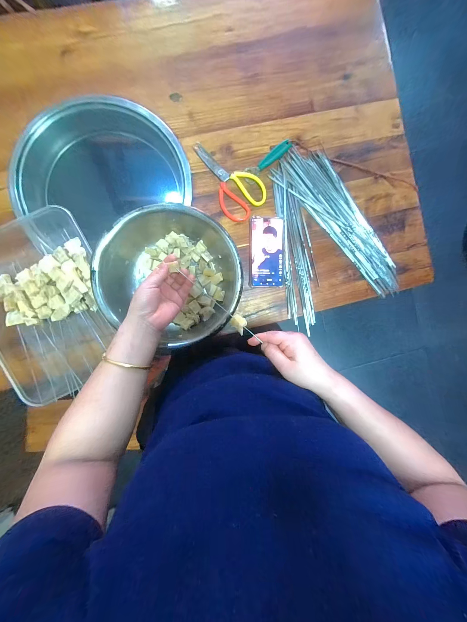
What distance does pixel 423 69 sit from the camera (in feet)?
2.269

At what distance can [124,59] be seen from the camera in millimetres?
491

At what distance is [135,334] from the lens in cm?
34.8

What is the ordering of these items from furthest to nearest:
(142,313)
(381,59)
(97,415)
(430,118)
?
(430,118) > (381,59) > (142,313) > (97,415)

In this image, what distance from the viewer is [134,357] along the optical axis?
341 millimetres

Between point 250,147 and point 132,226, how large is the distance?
329 millimetres

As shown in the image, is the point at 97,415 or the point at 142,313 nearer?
the point at 97,415

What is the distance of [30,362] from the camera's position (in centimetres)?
48.1

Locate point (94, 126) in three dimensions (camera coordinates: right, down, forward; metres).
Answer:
(-0.306, -0.408, 0.487)

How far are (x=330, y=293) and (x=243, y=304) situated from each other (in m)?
0.219

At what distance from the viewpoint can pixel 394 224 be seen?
553mm

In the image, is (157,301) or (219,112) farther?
(219,112)

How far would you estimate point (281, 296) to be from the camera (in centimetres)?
53.9

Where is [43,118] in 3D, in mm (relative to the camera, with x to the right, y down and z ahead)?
(-382, -387, 445)

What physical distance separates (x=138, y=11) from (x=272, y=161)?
42.4 centimetres

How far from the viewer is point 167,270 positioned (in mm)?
389

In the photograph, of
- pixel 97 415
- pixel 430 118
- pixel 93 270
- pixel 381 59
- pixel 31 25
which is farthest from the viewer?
pixel 430 118

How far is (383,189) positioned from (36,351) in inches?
35.11

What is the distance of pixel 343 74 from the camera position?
20.18 inches

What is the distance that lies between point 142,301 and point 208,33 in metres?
0.622

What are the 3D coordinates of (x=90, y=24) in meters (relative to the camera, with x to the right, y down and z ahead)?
(-0.307, -0.617, 0.476)

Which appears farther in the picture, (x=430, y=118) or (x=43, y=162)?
(x=430, y=118)

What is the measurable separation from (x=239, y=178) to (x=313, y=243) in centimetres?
23.4
